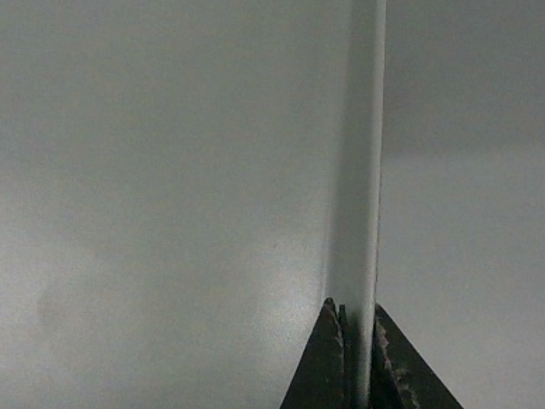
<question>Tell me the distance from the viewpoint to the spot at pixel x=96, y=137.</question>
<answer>Approximately 12.9 cm</answer>
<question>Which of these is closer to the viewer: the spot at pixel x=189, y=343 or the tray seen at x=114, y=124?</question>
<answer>The spot at pixel x=189, y=343</answer>
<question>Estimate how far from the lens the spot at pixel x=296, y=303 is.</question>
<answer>Approximately 10.9 cm</answer>
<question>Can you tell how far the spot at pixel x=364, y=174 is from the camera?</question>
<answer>Approximately 10.6 cm</answer>
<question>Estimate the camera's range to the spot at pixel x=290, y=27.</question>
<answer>Approximately 13.7 cm</answer>
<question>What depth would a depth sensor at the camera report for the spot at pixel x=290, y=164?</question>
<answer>Approximately 12.1 cm</answer>
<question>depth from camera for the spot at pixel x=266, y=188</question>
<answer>Approximately 11.9 cm</answer>
